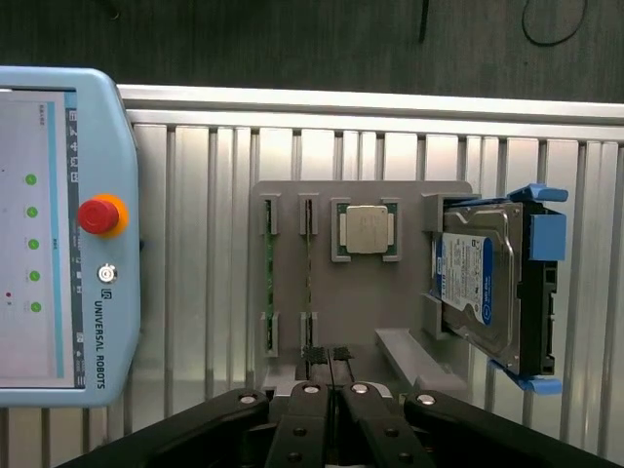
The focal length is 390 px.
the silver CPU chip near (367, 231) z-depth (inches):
13.8
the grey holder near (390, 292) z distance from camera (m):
0.367
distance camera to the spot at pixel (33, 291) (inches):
13.2
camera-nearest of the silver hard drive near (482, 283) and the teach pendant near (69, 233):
silver hard drive
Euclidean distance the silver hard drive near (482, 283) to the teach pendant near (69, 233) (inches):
13.2
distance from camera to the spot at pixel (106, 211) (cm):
30.7
